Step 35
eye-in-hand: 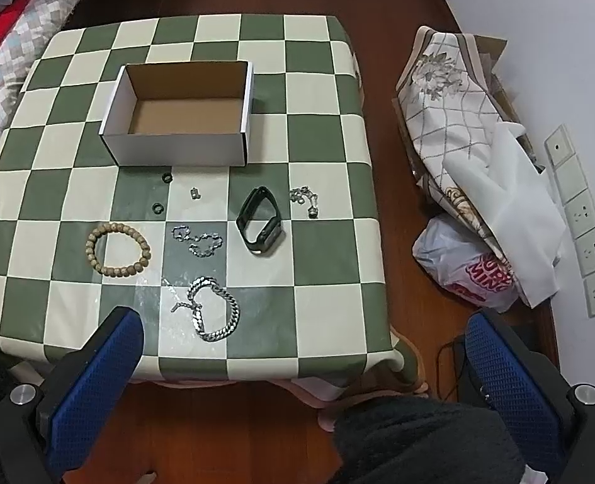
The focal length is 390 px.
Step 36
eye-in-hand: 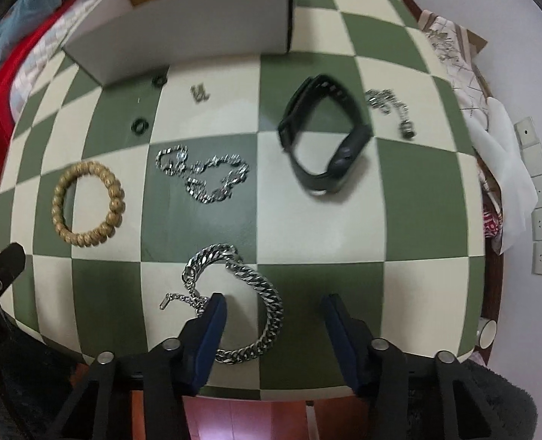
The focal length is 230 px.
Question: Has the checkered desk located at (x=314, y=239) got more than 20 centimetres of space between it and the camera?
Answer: No.

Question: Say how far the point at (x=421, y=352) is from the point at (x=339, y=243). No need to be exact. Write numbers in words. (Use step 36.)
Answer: Ten centimetres.

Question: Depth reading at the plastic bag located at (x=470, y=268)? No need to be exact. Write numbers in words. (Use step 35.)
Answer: Seventy-eight centimetres.

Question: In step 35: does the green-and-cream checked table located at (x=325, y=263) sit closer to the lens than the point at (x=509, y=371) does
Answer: No.

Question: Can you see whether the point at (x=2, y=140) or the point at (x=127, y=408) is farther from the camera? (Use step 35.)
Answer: The point at (x=127, y=408).

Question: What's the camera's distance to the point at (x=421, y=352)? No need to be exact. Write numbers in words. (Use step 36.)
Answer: Twelve centimetres.

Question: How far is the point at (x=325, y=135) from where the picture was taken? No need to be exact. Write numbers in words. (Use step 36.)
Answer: Fourteen centimetres.

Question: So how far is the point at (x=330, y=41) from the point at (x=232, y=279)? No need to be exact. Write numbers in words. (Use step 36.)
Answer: Twenty centimetres.

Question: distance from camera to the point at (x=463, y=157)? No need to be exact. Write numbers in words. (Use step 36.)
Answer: Thirteen centimetres.

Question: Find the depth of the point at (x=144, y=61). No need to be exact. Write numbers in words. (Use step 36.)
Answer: Fourteen centimetres.

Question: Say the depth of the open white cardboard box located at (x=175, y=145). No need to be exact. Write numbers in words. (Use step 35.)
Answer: Forty-four centimetres.

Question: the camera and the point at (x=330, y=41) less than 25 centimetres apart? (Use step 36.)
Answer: Yes.

